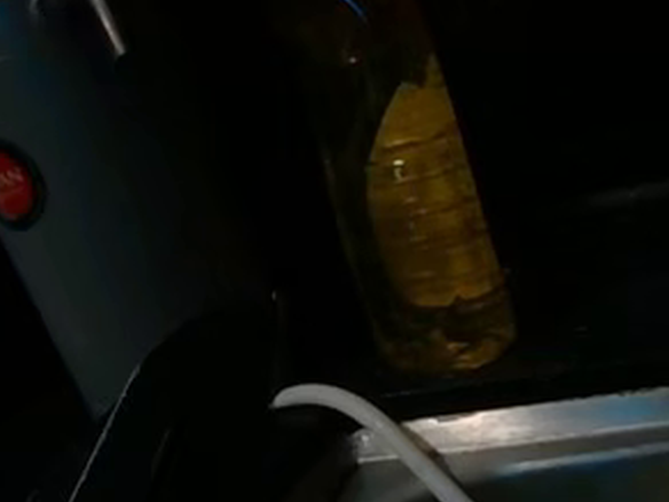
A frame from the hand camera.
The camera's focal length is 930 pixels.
**What's the z-distance of the point at (509, 475) from the camera? Answer in a sentence.**
I'd estimate 44.0 cm.

**What's the z-distance of the point at (53, 221) from the camera? Answer in a sentence.**
I'd estimate 46.6 cm.

**What's the z-distance of the point at (120, 257) from the camera? Answer in a sentence.**
I'd estimate 47.1 cm.

**What's the z-distance of the point at (76, 484) from the camera? Answer in a sentence.**
I'd estimate 7.7 cm.

**What's the z-distance of the point at (454, 287) from the camera? Answer in a sentence.**
I'd estimate 48.1 cm.

**What's the z-distance of the point at (454, 127) from the camera? Answer in a sentence.**
I'd estimate 45.3 cm.

**Checking: how far is the point at (120, 257) from the point at (454, 287)? Tell me briefly.**
Around 16.6 cm.

**how far apart the point at (509, 475) and the point at (454, 127)
Tell me briefly.**
Close to 17.0 cm.

